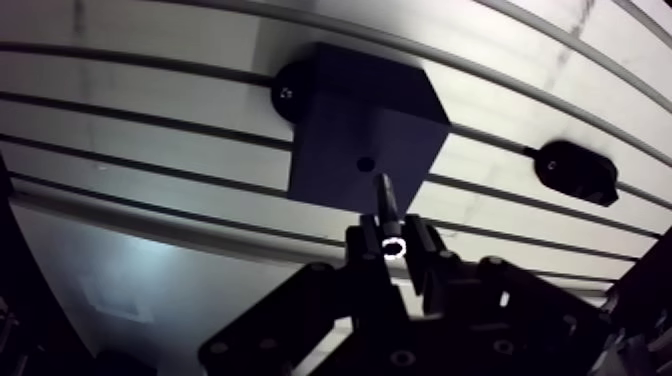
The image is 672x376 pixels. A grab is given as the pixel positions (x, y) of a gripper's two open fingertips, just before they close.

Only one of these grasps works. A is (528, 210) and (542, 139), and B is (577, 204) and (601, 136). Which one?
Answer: B

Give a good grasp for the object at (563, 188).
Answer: [[566, 198], [597, 138]]

